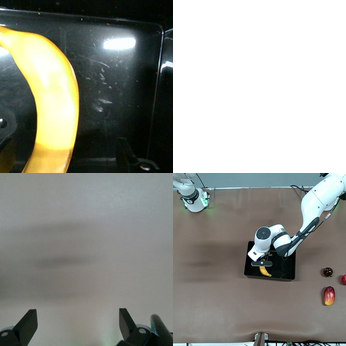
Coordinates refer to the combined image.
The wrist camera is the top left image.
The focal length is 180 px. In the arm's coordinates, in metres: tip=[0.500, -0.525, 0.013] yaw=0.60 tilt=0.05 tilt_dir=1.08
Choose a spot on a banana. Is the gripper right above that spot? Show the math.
Banana: pixel (52, 104)
Where the gripper would land: (65, 151)
Error right in the picture: about -0.008 m
Error up in the picture: about 0.048 m
Picture right, in the arm's axes = (cos(yaw), sin(yaw)) = (cos(0.60), sin(0.60)) = (0.825, 0.565)
Picture up, in the arm's axes = (-sin(yaw), cos(yaw)) = (-0.565, 0.825)
Move = error right * picture right + error up * picture up = -0.008 * (0.825, 0.565) + 0.048 * (-0.565, 0.825) = (-0.034, 0.035) m
New position = tip + move = (0.500, -0.525) + (-0.034, 0.035) = (0.466, -0.490) m
Length of the move = sqrt((-0.034)^2 + 0.035^2) = 0.049 m
Lined up (within 0.02 m)? 0.049 >= 0.02, so no
